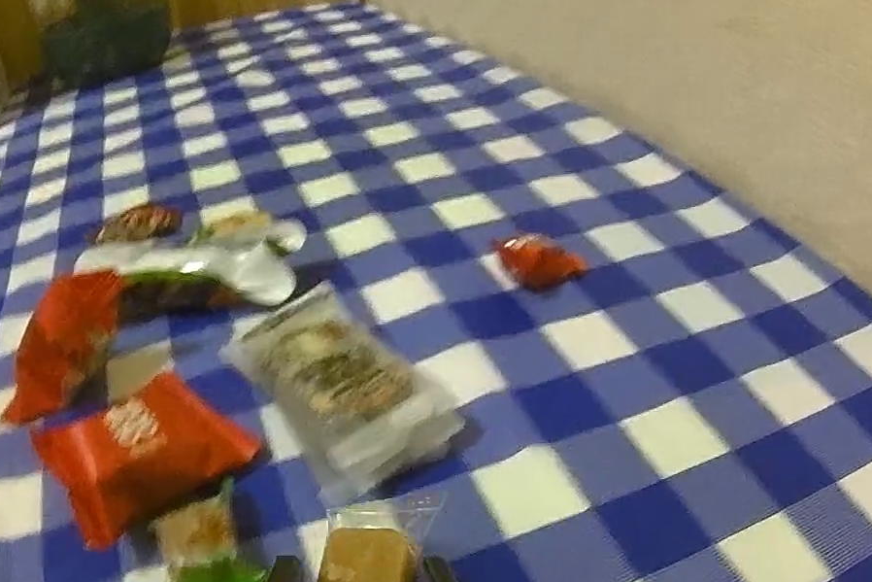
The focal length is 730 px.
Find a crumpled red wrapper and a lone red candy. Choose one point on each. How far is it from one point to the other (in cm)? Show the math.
Crumpled red wrapper: at (65, 340), depth ≈ 23.9 cm
Lone red candy: at (537, 259), depth ≈ 28.4 cm
Offset across the image ≈ 17.8 cm
Depth offset = 28.4 - 23.9 = 4.5 cm
Distance = sqrt(offset across the image^2 + depth offset^2) = sqrt(17.8^2 + 4.5^2) = 18.4 cm
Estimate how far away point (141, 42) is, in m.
0.58
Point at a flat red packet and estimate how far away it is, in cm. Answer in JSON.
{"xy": [143, 441], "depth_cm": 21.3}
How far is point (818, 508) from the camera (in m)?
0.19
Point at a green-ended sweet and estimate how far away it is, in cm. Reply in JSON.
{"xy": [200, 545], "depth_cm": 19.7}
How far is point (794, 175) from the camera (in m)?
0.30
